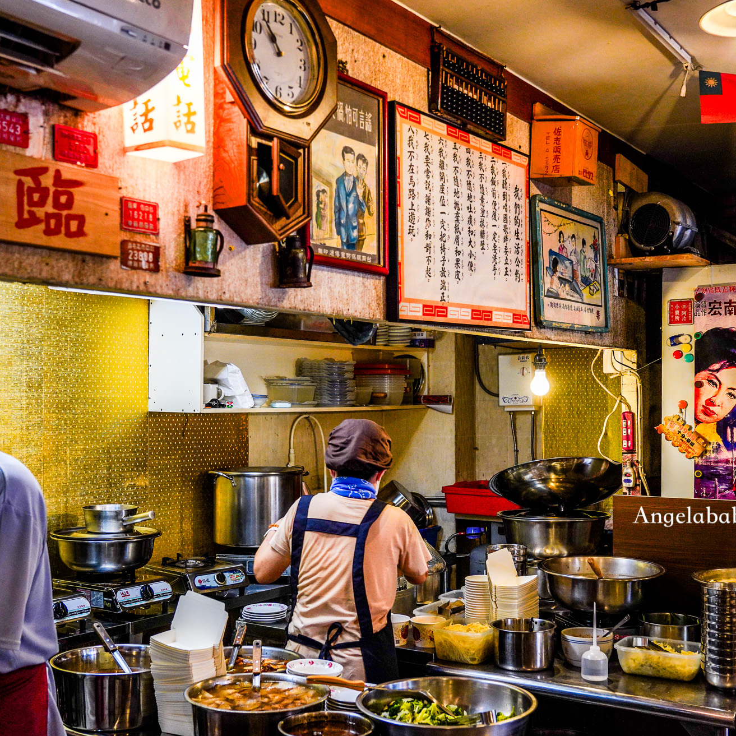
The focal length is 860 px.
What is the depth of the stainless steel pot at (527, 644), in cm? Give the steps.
Edge pixels: (494, 645), (555, 645)
Real size ~ 23.5 cm
Size in pixels = 555 - 494 = 61 px
Depth = focal length * real size / size in pixels = 860 * 23.5 / 61 = 331.3 cm
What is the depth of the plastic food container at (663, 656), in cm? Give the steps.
Edge pixels: (614, 648), (701, 658)
Real size ~ 33.0 cm
Size in pixels = sqrt((701 - 614)**2 + (658 - 648)**2) = 88 px
Depth = focal length * real size / size in pixels = 860 * 33.0 / 88 = 322.5 cm
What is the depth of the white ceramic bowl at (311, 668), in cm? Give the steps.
Edge pixels: (286, 666), (343, 667)
Real size ~ 18.3 cm
Size in pixels = sqrt((343 - 286)**2 + (667 - 666)**2) = 57 px
Depth = focal length * real size / size in pixels = 860 * 18.3 / 57 = 276.1 cm
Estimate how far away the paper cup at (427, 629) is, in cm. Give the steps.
Edge pixels: (410, 623), (448, 623)
Real size ~ 16.6 cm
Size in pixels = 448 - 410 = 38 px
Depth = focal length * real size / size in pixels = 860 * 16.6 / 38 = 375.7 cm
